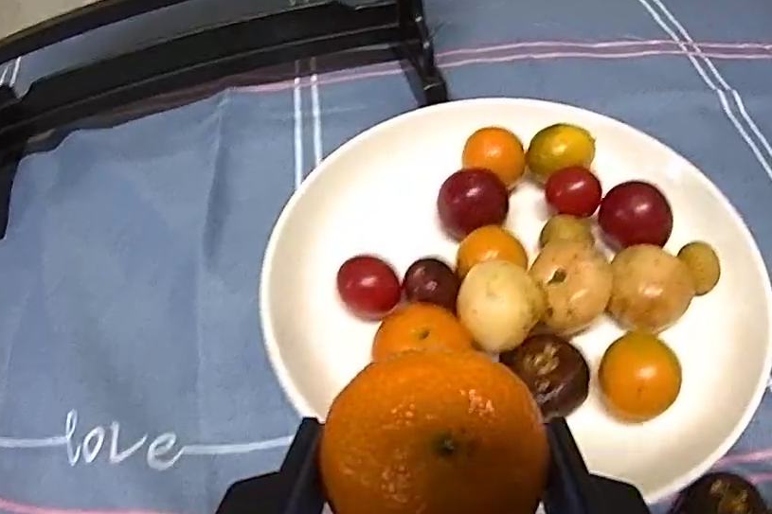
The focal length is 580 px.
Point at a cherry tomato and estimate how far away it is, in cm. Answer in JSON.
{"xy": [365, 281], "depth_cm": 27.0}
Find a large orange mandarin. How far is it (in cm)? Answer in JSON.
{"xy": [433, 443], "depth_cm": 9.6}
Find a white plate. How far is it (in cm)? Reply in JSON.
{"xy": [370, 200], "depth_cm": 32.2}
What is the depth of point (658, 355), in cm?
23.4
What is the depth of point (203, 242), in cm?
31.1
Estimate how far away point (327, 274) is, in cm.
29.5
